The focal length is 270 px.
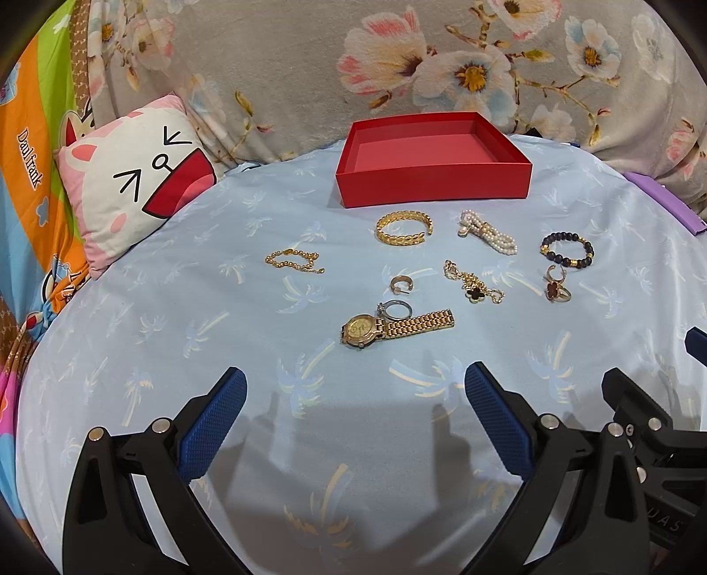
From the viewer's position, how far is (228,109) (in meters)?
0.469

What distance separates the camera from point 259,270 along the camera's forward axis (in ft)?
0.838

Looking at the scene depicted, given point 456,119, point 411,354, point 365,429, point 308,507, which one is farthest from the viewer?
point 456,119

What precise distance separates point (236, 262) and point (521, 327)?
0.274m

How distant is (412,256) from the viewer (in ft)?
0.771

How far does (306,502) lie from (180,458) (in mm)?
78

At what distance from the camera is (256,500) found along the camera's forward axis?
102 millimetres

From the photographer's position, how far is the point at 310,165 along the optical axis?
1.486ft

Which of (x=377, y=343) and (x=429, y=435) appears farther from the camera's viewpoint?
(x=377, y=343)

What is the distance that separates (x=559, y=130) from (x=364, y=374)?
66.0 cm

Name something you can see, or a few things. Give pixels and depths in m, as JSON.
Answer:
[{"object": "blue sheet", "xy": [177, 336], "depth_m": 0.202}, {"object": "gold watch", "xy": [393, 328], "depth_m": 0.175}]

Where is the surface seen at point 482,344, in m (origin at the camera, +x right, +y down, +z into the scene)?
(0.082, 0.037, 0.156)

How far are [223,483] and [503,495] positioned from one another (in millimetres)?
146

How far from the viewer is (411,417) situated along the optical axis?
0.130 meters

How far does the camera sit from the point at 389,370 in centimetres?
15.5

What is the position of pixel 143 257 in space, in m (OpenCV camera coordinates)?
(-0.346, -0.048, 0.348)

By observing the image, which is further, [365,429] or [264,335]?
[264,335]

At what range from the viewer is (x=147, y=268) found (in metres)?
0.312
